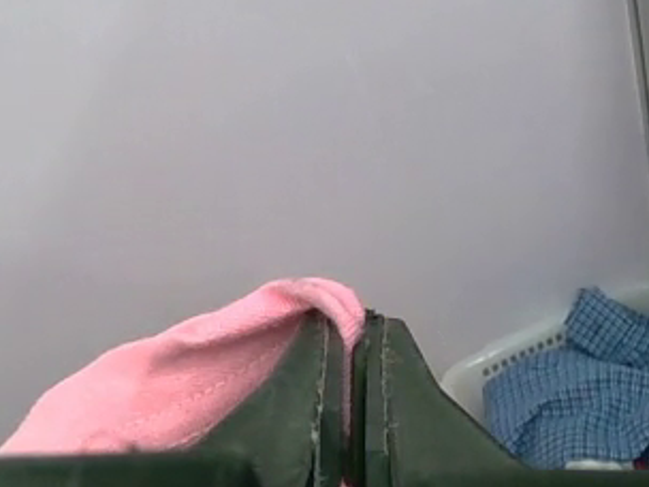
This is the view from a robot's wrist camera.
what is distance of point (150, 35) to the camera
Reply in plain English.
About 63.7 cm.
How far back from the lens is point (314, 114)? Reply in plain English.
It's roughly 69.2 cm from the lens.
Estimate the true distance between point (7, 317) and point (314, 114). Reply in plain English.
Around 32.3 cm.
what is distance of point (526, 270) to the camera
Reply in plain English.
81.6 cm from the camera.
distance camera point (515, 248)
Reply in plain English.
Its depth is about 79.9 cm.
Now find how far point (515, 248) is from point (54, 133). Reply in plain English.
That's roughly 42.7 cm.
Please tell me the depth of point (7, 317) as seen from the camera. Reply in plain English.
Its depth is about 74.6 cm.
